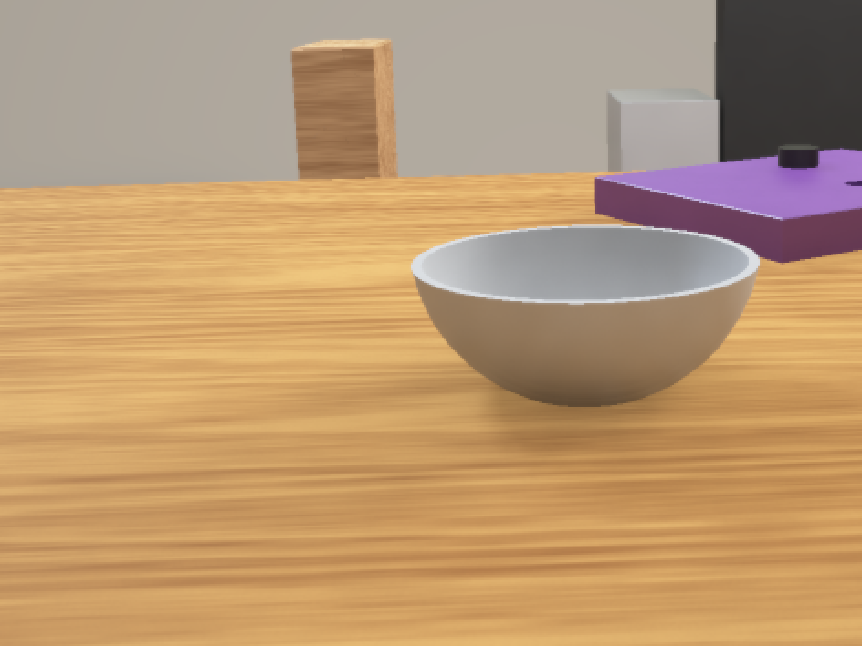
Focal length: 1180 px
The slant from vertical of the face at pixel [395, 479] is 90°.
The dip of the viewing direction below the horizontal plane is 16°.
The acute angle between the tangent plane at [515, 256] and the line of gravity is 19°.
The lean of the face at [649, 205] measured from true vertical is 0°.
